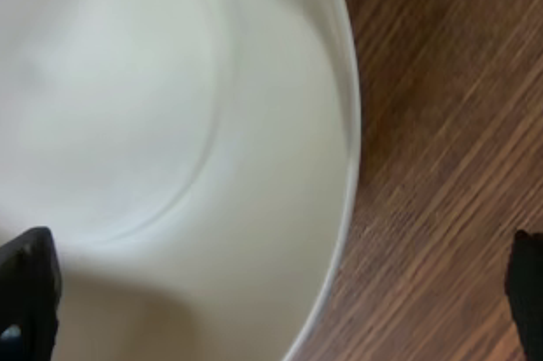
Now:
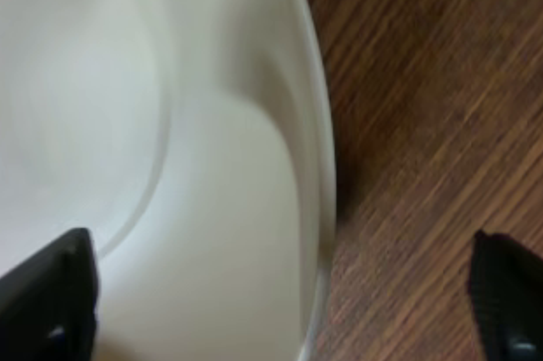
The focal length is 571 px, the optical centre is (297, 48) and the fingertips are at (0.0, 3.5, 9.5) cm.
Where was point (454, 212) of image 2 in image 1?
[455, 180]
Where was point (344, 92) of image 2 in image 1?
[365, 76]
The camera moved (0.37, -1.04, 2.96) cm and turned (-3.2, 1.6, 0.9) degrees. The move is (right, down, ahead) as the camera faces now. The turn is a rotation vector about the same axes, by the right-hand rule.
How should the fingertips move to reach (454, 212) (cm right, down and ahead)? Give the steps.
Match in image 1: (455, 180)
Lens distortion: small
Without the rotation = (455, 180) rotated by (3.2, -1.6, -0.9) degrees = (438, 144)
Parallax in y = 144 − 212 = -68 px
Pixels from centre = 144 − 48 = 96 px
Depth = (focal length × move down − pixels from centre × move ahead) / parallax = (571 × (-1.04) − 96 × 2.96) / (-68) = (-593.84 − 284.16) / (-68) = -878 / (-68) = 12.9 cm
Right of the camera = (x − centre x) × depth / focal length = (454 − 297) × 12.9 / 571 = 3.5 cm
Down from the camera = (y − centre y) × depth / focal length = (212 − 48) × 12.9 / 571 = 3.7 cm
Offset = (right, down, depth) − fingertips = (3.5, 3.7, 12.9) − (0.0, 3.5, 9.5) = (3.5, 0.2, 3.4) cm
Between the fingers? no
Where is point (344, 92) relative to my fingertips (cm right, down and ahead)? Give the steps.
Match in image 1: (365, 76)
Lens distortion: small
Without the rotation = (365, 76) rotated by (3.2, -1.6, -0.9) degrees = (349, 43)
Parallax in y = 43 − 92 = -49 px
Pixels from centre = 43 − 48 = -5 px
Depth = (focal length × move down − pixels from centre × move ahead) / parallax = (571 × (-1.04) − (-5) × 2.96) / (-49) = (-593.84 − (-14.8)) / (-49) = -579.04 / (-49) = 11.8 cm
Right of the camera = (x − centre x) × depth / focal length = (344 − 297) × 11.8 / 571 = 1.0 cm
Down from the camera = (y − centre y) × depth / focal length = (92 − 48) × 11.8 / 571 = 0.9 cm
Offset = (right, down, depth) − fingertips = (1.0, 0.9, 11.8) − (0.0, 3.5, 9.5) = (1.0, -2.6, 2.3) cm
Between the fingers? no
